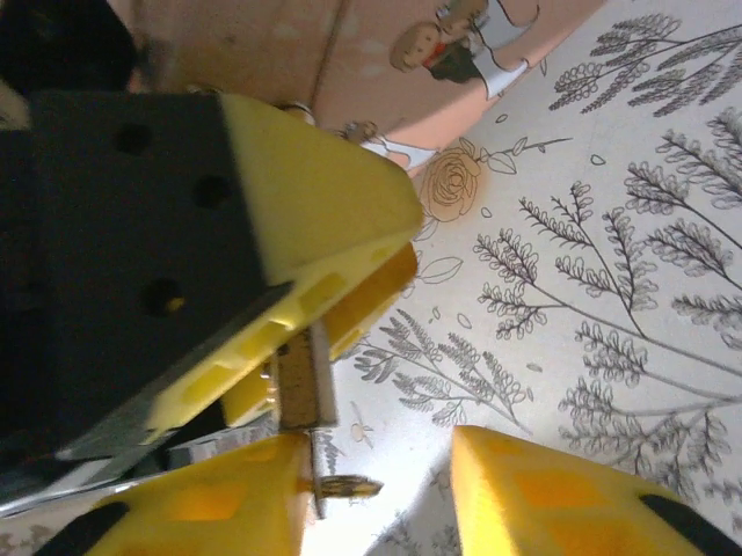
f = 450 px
Question: What's the left-right separation from the fingertips to the small brass padlock located at (304,377)?
Answer: Maybe 1.4 centimeters to the left.

Question: In the image, to point at the small brass padlock located at (304,377), up or down for the end effector?
Answer: It has to go up to point at the small brass padlock located at (304,377).

